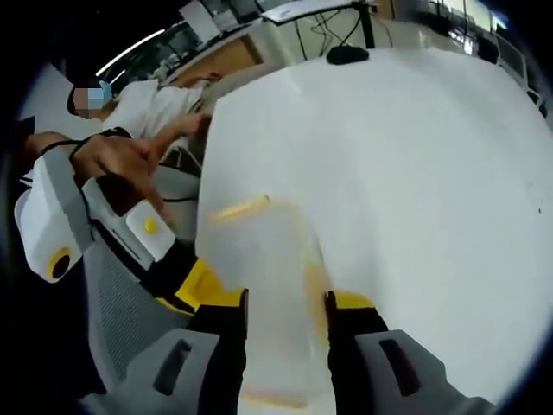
How far from the camera would you say the surface at (293, 284) is?
[A] 40.4 cm [B] 3.8 cm [C] 18.4 cm [D] 8.4 cm
Answer: [C]
At what distance from the camera does the surface at (251, 358) appear?
[A] 36.5 cm [B] 16.6 cm
Answer: [B]
From the camera's viewpoint, is the surface at (219, 150) closer in than the surface at (414, 338)?
[A] No [B] Yes
Answer: [A]
The surface at (408, 179) or the surface at (410, 266), which one's closer?
[A] the surface at (410, 266) [B] the surface at (408, 179)
Answer: [A]
the depth at the surface at (394, 326)?
[A] 12.9 cm [B] 22.4 cm [C] 4.3 cm [D] 7.4 cm
Answer: [A]
Can you measure the surface at (414, 338) to the surface at (219, 150)?
[A] 72.0 cm [B] 40.0 cm
Answer: [B]
